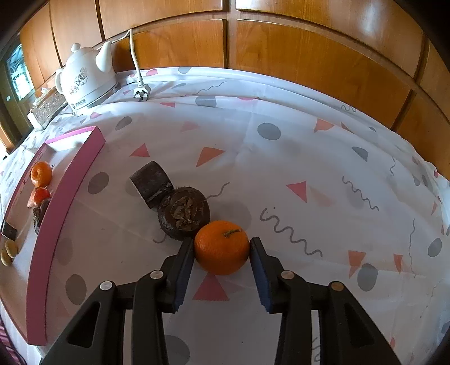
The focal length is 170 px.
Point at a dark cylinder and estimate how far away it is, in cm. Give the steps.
Location: (152, 182)
Opposite edges: (139, 194), (167, 174)
Span in the image = sqrt((167 - 139)^2 + (194 - 174)^2) = 34 px
Actual span ≈ 2.7 cm
Distance = focal length * actual span / span in the image = 170 * 2.7 / 34 = 13.5 cm
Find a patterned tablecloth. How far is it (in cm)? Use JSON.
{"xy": [309, 168], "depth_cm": 17.7}
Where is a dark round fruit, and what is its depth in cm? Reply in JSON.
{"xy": [184, 213], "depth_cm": 12.6}
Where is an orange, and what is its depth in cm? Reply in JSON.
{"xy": [221, 247], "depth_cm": 10.4}
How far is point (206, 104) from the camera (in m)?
0.215
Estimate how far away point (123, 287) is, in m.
0.069
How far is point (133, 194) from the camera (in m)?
0.158
